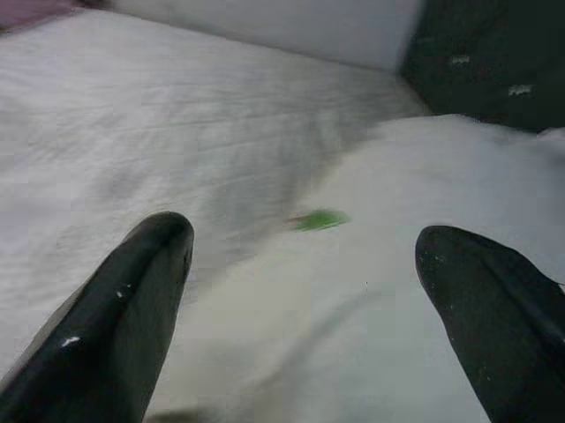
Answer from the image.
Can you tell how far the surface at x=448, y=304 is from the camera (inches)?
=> That's 3.5 inches.
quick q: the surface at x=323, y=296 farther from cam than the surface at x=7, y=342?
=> no
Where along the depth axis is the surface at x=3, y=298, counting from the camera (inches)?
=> Depth: 12.3 inches.
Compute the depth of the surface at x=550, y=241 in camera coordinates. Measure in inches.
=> Looks like 10.6 inches.
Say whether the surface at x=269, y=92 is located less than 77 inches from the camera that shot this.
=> yes
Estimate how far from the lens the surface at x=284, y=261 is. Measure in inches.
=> Roughly 10.6 inches from the viewpoint.
